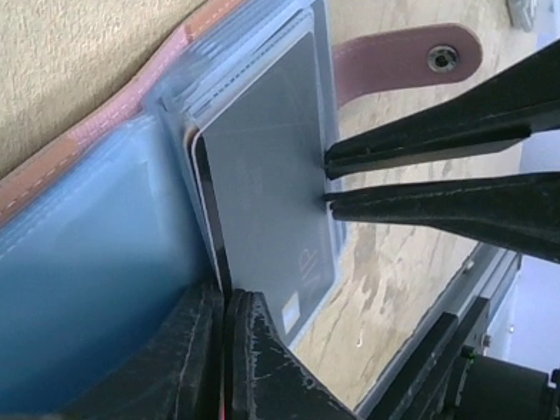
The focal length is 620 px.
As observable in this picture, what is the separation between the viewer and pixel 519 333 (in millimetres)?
722

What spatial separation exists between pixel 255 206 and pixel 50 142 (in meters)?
0.05

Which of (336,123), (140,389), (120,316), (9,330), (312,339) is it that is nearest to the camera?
(140,389)

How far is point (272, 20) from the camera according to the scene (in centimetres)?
14.4

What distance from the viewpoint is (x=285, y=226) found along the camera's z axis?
6.47 inches

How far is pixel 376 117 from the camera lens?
0.25 meters

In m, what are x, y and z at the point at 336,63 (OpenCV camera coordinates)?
(0.017, -0.046, 0.194)

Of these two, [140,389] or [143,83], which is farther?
[143,83]

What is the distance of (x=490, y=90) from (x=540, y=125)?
0.046 ft

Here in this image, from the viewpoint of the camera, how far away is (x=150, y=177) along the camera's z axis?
126 millimetres

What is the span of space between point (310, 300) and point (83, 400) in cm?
11.4

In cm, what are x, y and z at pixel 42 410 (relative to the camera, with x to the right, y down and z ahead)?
(-4.4, 3.7, 11.3)

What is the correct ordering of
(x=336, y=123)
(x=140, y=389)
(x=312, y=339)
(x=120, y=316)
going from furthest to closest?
(x=312, y=339)
(x=336, y=123)
(x=120, y=316)
(x=140, y=389)

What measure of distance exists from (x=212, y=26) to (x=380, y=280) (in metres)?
0.18

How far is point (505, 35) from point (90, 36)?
15.67 inches

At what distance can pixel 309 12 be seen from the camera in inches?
6.03

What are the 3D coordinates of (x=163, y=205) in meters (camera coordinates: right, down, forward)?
(-0.025, -0.001, 0.131)

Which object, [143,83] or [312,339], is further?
[312,339]

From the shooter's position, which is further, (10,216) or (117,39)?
(117,39)

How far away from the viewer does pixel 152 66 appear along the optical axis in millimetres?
129

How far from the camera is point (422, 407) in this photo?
0.37 metres

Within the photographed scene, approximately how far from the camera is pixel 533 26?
45.1cm
